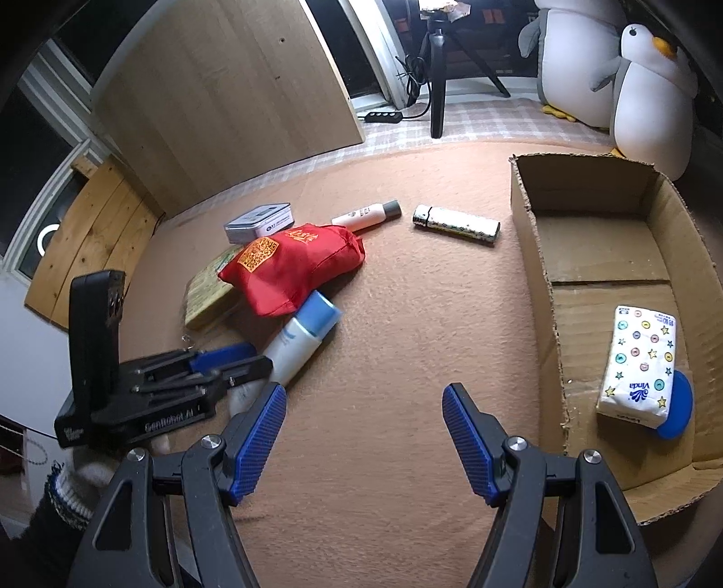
Query: Which is nearer to the camera, would you say: the spot at [200, 408] or the spot at [311, 358]?
[A] the spot at [311, 358]
[B] the spot at [200, 408]
Result: B
Query: What's the distance between the spot at [564, 315] and the spot at [214, 236]?
[A] 48.6cm
[B] 30.4cm
Result: A
Query: Is the spot at [214, 236] or the spot at [152, 424] the nearer one?
[A] the spot at [152, 424]
[B] the spot at [214, 236]
Result: A
Query: Given the spot at [132, 319] and the spot at [236, 372], return the one farther from the camera.
[A] the spot at [236, 372]
[B] the spot at [132, 319]
Result: B
Query: How far off is the spot at [564, 315] from whoever took this picture?
[A] 8.0cm
[B] 3.8cm
[C] 17.1cm
[D] 36.4cm
Result: C
